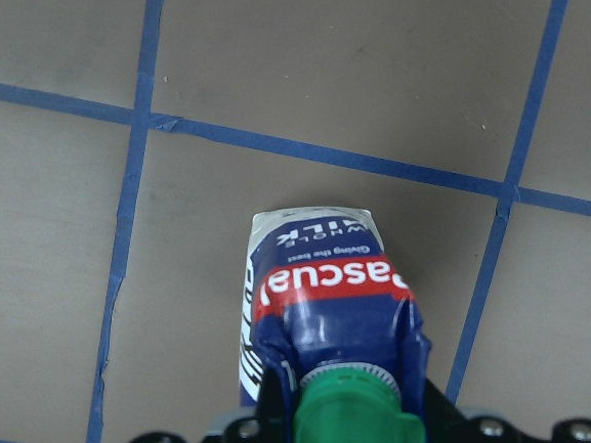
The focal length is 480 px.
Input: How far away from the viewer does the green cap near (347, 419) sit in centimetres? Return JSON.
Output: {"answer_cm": 12.7}
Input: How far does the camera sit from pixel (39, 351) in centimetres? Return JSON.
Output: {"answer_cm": 32.1}
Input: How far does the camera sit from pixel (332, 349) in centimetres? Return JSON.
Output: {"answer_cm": 14.5}
